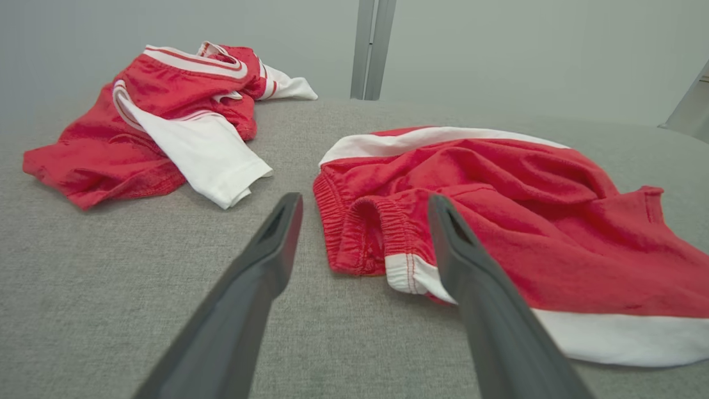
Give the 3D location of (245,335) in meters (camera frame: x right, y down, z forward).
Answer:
(-0.023, 0.029, 0.068)

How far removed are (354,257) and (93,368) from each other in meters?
0.146

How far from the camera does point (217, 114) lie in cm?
28.8

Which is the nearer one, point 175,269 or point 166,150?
point 175,269

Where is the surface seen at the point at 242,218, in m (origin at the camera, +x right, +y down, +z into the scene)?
(-0.083, 0.013, 0.230)

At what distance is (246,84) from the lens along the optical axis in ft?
1.182

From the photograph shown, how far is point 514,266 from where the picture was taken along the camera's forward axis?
0.191 metres

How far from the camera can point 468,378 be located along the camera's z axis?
0.560 feet

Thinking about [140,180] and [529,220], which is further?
[140,180]

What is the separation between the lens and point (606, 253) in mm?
231

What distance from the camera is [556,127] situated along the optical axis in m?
0.437

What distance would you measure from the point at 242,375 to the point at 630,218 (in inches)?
11.81

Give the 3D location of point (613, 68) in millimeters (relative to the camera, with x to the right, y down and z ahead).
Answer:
(704, -356, 808)

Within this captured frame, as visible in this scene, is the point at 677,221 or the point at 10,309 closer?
the point at 10,309

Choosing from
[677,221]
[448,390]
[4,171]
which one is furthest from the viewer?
[677,221]

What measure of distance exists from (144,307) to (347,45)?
0.670m

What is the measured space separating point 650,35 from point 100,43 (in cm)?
132.6

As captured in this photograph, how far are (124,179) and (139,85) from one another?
0.090m

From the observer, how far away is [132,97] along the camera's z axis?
25.1 centimetres

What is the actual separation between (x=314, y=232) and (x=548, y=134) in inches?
14.10

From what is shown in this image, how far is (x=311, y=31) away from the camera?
66.7cm

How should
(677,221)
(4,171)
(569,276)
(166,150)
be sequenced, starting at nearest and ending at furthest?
(569,276) < (166,150) < (4,171) < (677,221)

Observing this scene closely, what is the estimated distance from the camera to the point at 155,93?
0.270m
